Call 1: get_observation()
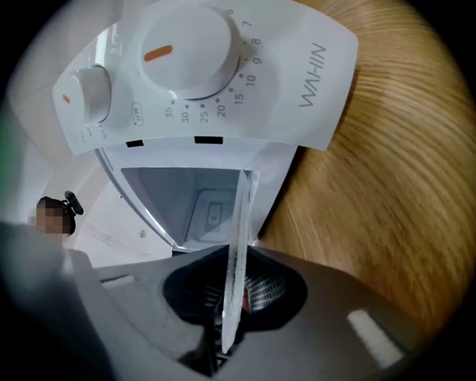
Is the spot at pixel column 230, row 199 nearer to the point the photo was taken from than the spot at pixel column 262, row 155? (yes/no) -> no
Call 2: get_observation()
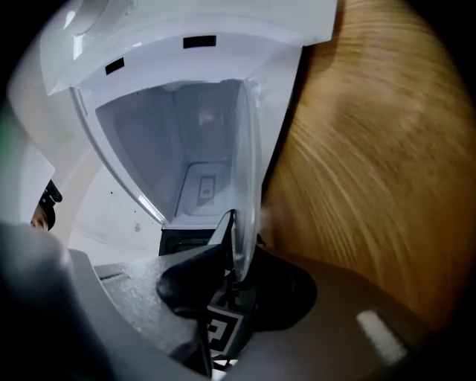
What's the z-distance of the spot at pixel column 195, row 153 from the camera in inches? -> around 14.2 inches
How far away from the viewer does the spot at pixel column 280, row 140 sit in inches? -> around 5.0 inches
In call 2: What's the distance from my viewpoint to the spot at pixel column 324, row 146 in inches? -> around 2.6 inches
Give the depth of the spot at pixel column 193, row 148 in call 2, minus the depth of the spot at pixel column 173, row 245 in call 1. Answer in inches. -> 2.6 inches
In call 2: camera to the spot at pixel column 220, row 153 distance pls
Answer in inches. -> around 14.7 inches
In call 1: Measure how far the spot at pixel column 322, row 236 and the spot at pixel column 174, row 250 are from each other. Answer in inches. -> around 14.8 inches
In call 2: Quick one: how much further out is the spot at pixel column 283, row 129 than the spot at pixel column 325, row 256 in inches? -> around 2.2 inches
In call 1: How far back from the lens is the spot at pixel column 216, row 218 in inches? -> around 14.8 inches
